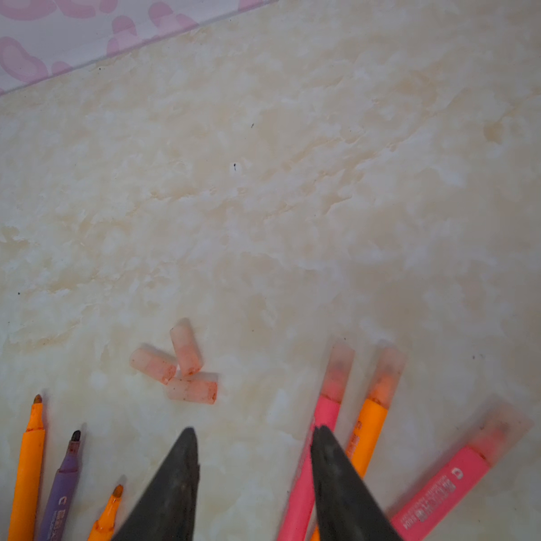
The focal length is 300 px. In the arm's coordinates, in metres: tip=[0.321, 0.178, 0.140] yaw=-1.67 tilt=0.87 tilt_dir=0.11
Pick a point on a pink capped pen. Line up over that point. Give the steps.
Pink capped pen: at (326, 412)
Going straight down, the gripper lands at: (295, 420)
Error right in the picture ≈ 0.022 m
Error up in the picture ≈ 0.005 m
Picture right, in the arm's axes = (cos(yaw), sin(yaw)) = (cos(-1.67), sin(-1.67)) = (-0.099, -0.995)
Picture up, in the arm's axes = (-sin(yaw), cos(yaw)) = (0.995, -0.099)
Move = error right × picture right + error up × picture up = 0.022 × (-0.099, -0.995) + 0.005 × (0.995, -0.099) = (0.003, -0.022) m
Goal = tip + move = (0.321, 0.178) + (0.003, -0.022) = (0.324, 0.156) m
Length of the move = √(0.003² + (-0.022)²) = 0.022 m
Lined up to begin with (within 0.02 m)? 0.022 ≥ 0.02, so no
